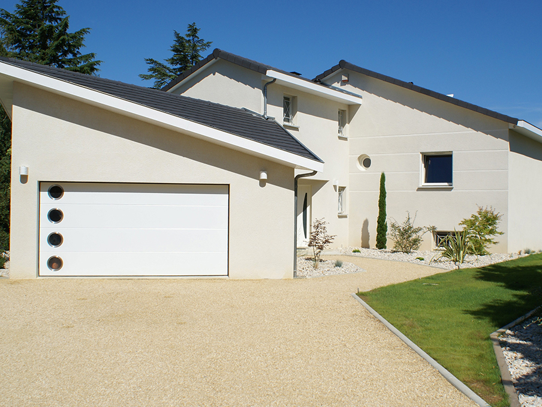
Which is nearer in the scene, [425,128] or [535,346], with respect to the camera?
[535,346]

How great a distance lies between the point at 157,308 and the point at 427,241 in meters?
11.5

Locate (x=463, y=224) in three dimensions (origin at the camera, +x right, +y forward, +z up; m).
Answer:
(6.40, 14.88, -0.69)

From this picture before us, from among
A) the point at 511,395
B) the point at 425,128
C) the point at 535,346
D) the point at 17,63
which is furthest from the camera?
the point at 425,128

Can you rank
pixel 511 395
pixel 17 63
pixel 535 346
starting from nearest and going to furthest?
pixel 511 395 < pixel 535 346 < pixel 17 63

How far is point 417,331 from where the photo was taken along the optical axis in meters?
6.16

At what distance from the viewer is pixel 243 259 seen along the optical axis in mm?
9980

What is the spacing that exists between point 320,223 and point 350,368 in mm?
7909

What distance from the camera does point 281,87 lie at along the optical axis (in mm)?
14781

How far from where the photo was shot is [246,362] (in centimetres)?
500

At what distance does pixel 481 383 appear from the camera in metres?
4.37

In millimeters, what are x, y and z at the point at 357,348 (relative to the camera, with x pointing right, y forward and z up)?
(1071, 5544, -1789)

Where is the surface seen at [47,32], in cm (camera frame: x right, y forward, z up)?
(-1280, 2595, 978)

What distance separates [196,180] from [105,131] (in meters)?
2.17

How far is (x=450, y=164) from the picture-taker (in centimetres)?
1599

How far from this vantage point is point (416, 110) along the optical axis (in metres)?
16.3

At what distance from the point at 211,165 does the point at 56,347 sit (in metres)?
5.31

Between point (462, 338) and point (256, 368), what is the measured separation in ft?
9.12

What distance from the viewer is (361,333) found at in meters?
6.18

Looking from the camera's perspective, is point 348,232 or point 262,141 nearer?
point 262,141

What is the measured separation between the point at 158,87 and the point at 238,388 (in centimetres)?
3232

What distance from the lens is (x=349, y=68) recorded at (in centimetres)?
1747

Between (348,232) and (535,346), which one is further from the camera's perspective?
(348,232)
